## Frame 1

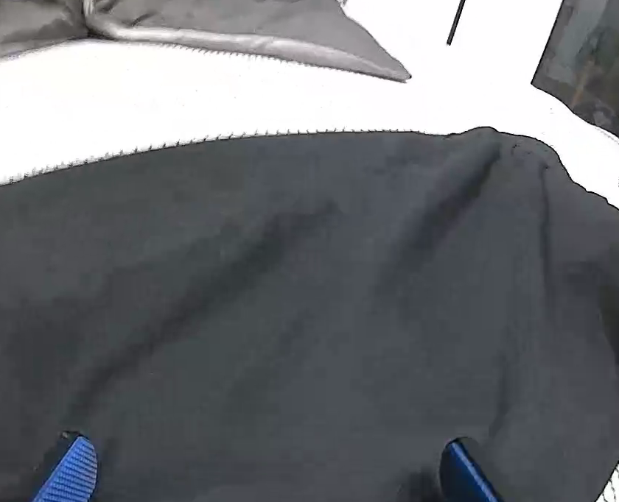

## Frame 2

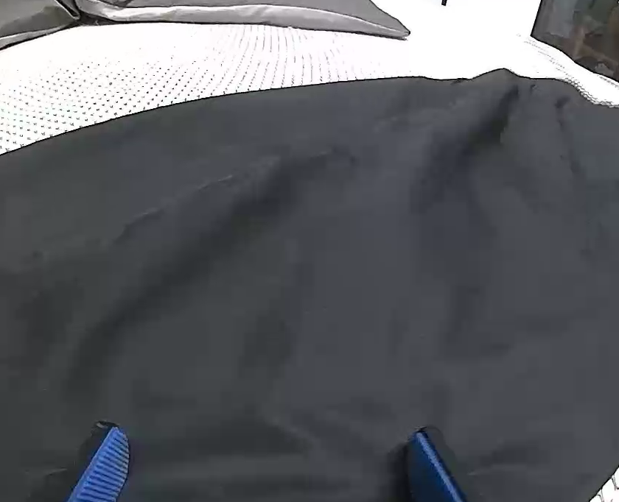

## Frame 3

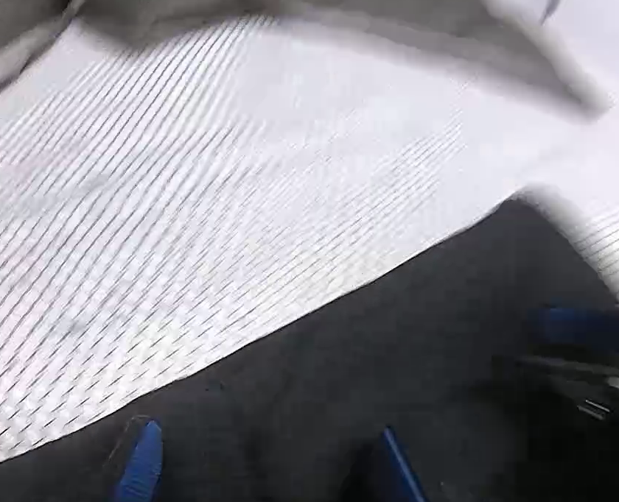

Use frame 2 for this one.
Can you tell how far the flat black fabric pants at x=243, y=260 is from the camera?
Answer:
In camera coordinates, the flat black fabric pants at x=243, y=260 have a depth of 17.4 cm.
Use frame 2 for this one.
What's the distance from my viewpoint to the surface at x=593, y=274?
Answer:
The camera depth at the surface at x=593, y=274 is 19.7 cm.
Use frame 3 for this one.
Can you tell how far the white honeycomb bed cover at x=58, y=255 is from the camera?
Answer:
The white honeycomb bed cover at x=58, y=255 is at a depth of 26.5 cm.
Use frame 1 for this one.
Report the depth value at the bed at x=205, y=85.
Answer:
Seen from the camera, the bed at x=205, y=85 lies at a depth of 52.6 cm.
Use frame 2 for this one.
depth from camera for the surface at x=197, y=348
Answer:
The surface at x=197, y=348 appears at a camera distance of 14.2 cm.
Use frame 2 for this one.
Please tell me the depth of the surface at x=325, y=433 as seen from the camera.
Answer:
The camera's distance to the surface at x=325, y=433 comes out to 12.4 cm.
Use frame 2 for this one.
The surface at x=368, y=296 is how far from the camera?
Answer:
Looking through the camera, the surface at x=368, y=296 is about 17.1 cm away.
